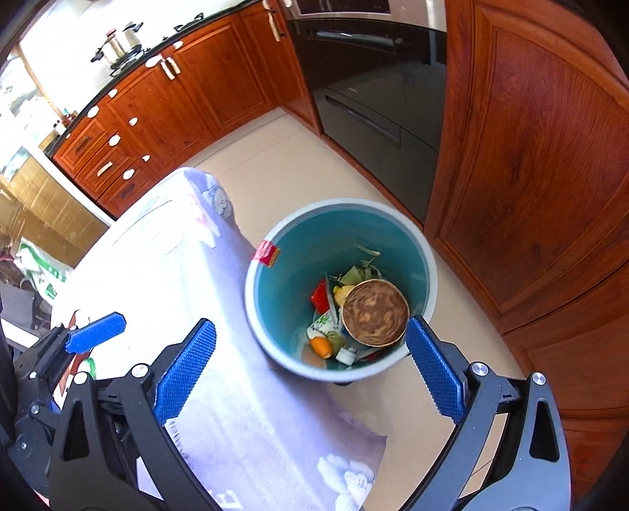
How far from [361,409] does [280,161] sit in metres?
1.048

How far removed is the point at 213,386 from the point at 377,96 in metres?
0.602

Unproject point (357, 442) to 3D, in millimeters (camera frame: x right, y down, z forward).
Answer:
(79, 323, 315)

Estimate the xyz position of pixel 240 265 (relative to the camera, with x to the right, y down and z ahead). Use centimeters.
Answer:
(-12.1, 2.0, 40.0)

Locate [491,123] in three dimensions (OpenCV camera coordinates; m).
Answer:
(0.258, -0.186, 0.236)

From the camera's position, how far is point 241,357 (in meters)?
0.215

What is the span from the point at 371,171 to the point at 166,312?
72.1 centimetres

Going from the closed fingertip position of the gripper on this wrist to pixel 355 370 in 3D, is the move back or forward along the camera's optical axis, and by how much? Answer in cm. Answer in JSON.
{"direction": "forward", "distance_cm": 9.8}

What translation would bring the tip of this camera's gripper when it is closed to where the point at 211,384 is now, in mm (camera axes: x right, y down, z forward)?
(-100, 93, 71)

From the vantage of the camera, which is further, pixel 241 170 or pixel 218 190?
pixel 241 170

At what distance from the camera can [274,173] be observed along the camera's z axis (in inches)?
41.20

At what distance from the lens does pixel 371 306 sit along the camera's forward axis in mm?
374

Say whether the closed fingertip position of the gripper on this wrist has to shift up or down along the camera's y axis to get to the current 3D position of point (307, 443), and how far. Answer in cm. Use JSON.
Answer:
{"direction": "down", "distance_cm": 16.7}

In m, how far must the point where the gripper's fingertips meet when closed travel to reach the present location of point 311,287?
0.348

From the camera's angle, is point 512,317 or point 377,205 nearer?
point 377,205

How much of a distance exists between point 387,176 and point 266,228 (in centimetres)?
48.5

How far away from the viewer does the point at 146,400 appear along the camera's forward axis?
51 millimetres

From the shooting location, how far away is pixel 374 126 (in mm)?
554

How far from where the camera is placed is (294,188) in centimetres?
97.3

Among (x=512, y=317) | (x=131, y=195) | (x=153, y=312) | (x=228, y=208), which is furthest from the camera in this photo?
(x=131, y=195)

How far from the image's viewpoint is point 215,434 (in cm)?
17.3

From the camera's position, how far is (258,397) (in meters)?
0.191

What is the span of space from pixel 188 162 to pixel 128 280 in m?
1.177

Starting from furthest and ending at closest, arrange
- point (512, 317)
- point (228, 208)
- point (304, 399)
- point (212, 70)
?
point (212, 70)
point (228, 208)
point (512, 317)
point (304, 399)

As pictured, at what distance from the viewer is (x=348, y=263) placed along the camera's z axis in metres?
0.453

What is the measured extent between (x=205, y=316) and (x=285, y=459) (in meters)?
0.168

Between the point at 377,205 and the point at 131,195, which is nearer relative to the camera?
the point at 377,205
